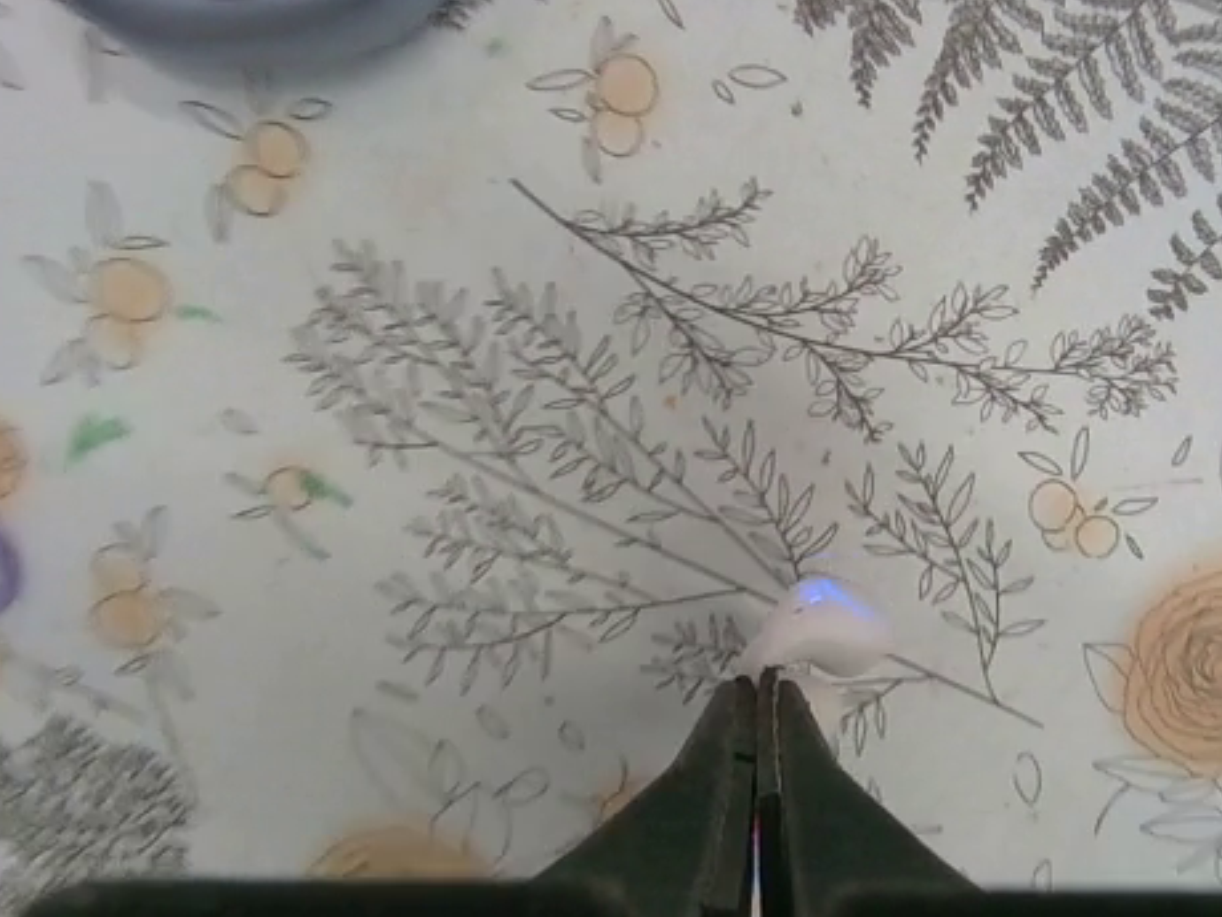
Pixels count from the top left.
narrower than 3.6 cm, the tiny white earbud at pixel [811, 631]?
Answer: Yes
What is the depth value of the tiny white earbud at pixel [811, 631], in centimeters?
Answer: 19.6
